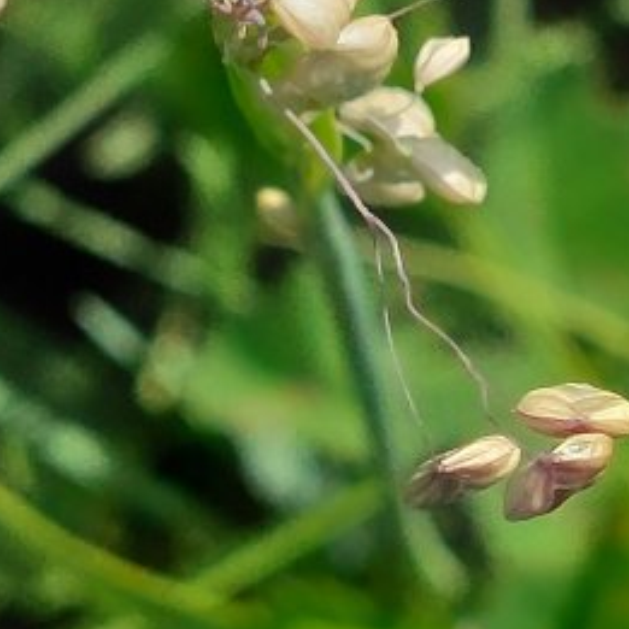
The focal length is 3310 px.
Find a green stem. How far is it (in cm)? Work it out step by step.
Position in the image: (372, 384)
Endpoints: (319, 191), (439, 591)
Span in pixels = √((439 − 319)² + (591 − 191)²) = 418 px
Actual span ≈ 1.2 cm
Distance = focal length × actual span / span in pixels = 3310 × 1.2 / 418 = 9.5 cm
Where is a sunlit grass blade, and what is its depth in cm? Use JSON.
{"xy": [54, 538], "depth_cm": 11.9}
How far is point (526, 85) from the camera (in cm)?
13.7
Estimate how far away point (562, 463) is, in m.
0.087
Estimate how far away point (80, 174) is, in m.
0.149
